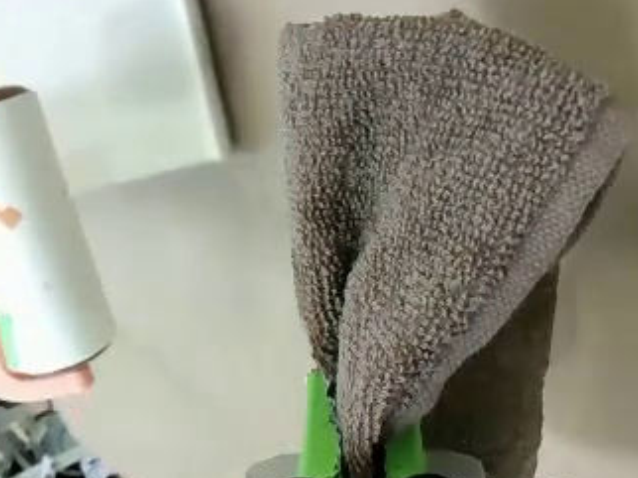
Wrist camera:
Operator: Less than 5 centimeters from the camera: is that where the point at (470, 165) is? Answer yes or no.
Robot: no
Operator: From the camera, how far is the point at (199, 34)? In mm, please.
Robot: roughly 313 millimeters
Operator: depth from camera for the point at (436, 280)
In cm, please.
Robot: roughly 10.8 centimeters
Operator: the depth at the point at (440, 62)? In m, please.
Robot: roughly 0.109 meters
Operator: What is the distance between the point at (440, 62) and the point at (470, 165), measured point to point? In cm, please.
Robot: roughly 1.7 centimeters
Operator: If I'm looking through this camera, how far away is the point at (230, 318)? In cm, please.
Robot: roughly 40.1 centimeters
